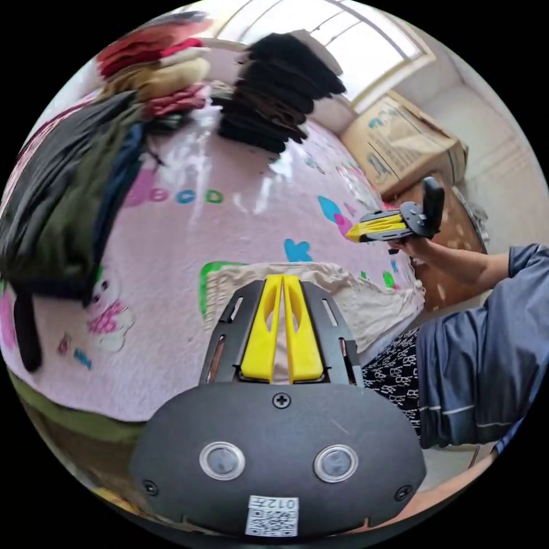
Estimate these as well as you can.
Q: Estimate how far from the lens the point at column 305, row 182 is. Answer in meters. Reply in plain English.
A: The camera sees the point at column 305, row 182 at a depth of 0.626 meters.
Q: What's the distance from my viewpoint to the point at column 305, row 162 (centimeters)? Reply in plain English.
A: The distance between the lens and the point at column 305, row 162 is 72.4 centimeters.
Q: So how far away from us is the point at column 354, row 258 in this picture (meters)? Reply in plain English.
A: The distance from the camera to the point at column 354, row 258 is 0.608 meters.
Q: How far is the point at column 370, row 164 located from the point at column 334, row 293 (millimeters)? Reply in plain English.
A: Measured point to point, the point at column 370, row 164 and the point at column 334, row 293 are 1817 millimeters apart.
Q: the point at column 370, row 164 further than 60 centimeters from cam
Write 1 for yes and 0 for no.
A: 1
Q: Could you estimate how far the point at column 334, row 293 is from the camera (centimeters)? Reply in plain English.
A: From the lens, the point at column 334, row 293 is about 45.8 centimeters away.
